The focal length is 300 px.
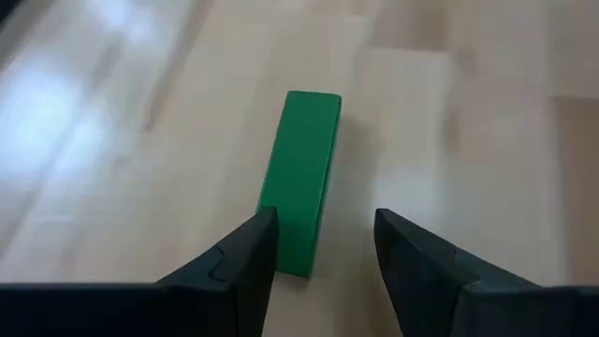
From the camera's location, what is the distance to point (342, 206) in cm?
9.9

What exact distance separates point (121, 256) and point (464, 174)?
0.117 meters

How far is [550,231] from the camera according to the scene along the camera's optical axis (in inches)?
3.49

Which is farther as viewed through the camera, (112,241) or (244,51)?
(244,51)

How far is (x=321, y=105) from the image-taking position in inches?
3.90

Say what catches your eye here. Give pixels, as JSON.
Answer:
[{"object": "green block", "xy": [301, 178]}]

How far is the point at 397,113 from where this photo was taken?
10.8cm

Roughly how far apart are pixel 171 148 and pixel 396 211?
0.272 feet

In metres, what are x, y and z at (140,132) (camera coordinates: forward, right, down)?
(0.116, -0.062, -0.015)

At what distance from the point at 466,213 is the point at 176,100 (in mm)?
112

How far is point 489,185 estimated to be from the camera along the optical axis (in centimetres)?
9.6

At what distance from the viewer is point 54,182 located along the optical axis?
0.371ft

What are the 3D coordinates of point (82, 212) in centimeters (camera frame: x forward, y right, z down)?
(10.8, -7.9, 1.5)

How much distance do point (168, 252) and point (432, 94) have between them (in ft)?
0.351

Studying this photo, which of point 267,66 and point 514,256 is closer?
point 514,256

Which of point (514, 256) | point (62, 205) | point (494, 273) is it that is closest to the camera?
point (494, 273)

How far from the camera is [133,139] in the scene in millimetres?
115

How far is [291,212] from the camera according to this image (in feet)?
0.296
